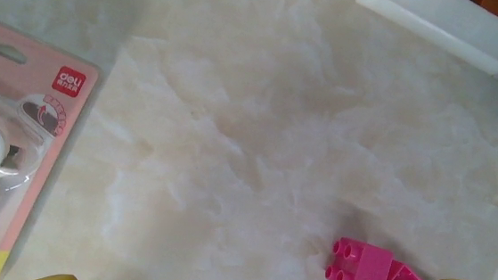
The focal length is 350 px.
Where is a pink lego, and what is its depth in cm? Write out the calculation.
Position in the image: (359, 271)
Opposite edges: (333, 263), (386, 278)
Size in the image = √((386 − 333)² + (278 − 263)²) = 55 px
Actual size ≈ 3.4 cm
Distance = focal length × actual size ÷ size in the image = 350 × 3.4 ÷ 55 = 21.6 cm
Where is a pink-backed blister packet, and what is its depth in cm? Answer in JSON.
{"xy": [32, 88], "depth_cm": 19.8}
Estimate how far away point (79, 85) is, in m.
0.203
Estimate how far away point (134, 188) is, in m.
0.208
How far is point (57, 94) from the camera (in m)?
0.200
